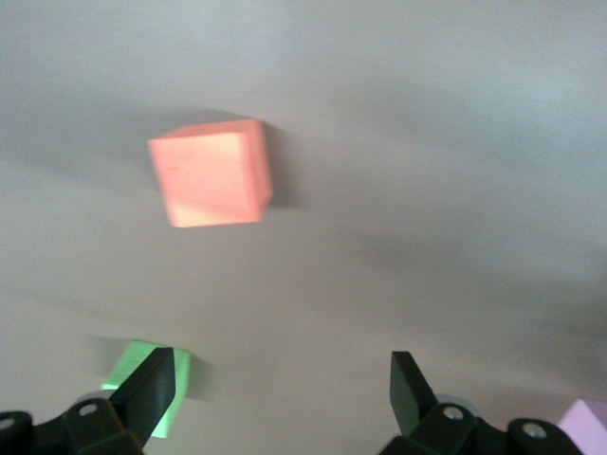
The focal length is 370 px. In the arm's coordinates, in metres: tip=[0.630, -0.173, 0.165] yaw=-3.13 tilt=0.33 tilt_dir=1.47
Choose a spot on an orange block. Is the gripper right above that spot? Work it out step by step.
Orange block: at (211, 165)
Going straight down, the gripper lands at: (300, 223)
Error right in the image: about -0.054 m
Error up in the image: about 0.067 m
Image right, in the arm's axes = (cos(yaw), sin(yaw)) = (cos(-3.13), sin(-3.13)) = (-1.000, -0.012)
Image up, in the arm's axes = (-sin(yaw), cos(yaw)) = (0.012, -1.000)
Move = error right * image right + error up * image up = -0.054 * (-1.000, -0.012) + 0.067 * (0.012, -1.000) = (0.055, -0.066) m
New position = tip + move = (0.630, -0.173) + (0.055, -0.066) = (0.685, -0.239) m
Length of the move = sqrt(0.055^2 + (-0.066)^2) = 0.086 m
Lined up (within 0.02 m)? 0.086 >= 0.02, so no
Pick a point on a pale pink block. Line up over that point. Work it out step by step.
Pale pink block: at (584, 421)
Going straight down, the gripper lands at: (300, 223)
Error right in the image: about 0.301 m
Error up in the image: about -0.232 m
Image right, in the arm's axes = (cos(yaw), sin(yaw)) = (cos(-3.13), sin(-3.13)) = (-1.000, -0.012)
Image up, in the arm's axes = (-sin(yaw), cos(yaw)) = (0.012, -1.000)
Move = error right * image right + error up * image up = 0.301 * (-1.000, -0.012) + (-0.232) * (0.012, -1.000) = (-0.304, 0.228) m
New position = tip + move = (0.630, -0.173) + (-0.304, 0.228) = (0.326, 0.055) m
Length of the move = sqrt((-0.304)^2 + 0.228^2) = 0.380 m
Lined up already (within 0.02 m)? 0.380 >= 0.02, so no
